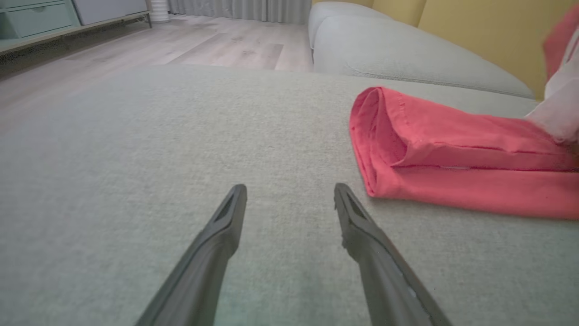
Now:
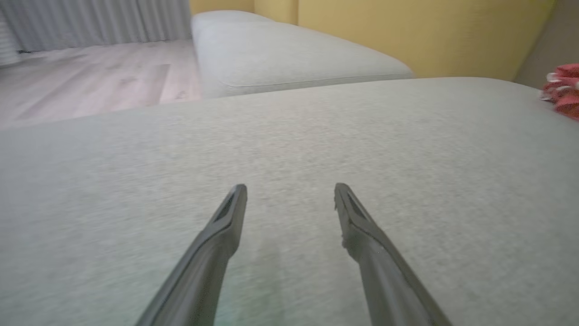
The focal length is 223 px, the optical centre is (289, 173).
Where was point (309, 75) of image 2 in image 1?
[428, 75]
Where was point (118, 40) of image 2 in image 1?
[243, 16]
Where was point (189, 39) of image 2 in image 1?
[302, 24]
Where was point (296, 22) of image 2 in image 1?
[417, 24]
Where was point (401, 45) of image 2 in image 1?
[528, 67]
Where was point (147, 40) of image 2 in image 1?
[266, 19]
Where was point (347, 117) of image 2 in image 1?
[469, 107]
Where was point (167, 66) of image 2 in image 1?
[281, 46]
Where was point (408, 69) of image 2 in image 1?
[529, 92]
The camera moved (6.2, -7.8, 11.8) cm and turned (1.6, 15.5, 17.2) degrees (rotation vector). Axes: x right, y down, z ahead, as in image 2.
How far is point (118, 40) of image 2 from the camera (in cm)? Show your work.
In image 1: (243, 16)
Lens distortion: too large to triangulate
Depth by eye: about 261.7 cm
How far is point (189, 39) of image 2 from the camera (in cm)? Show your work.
In image 1: (302, 24)
Lens distortion: small
Without the rotation = (302, 24) rotated by (-1.6, -15.5, -17.2) degrees = (196, 38)
Shift in x = 196 - 189 = 7 px, too small to triangulate
Depth by eye: about 282.6 cm
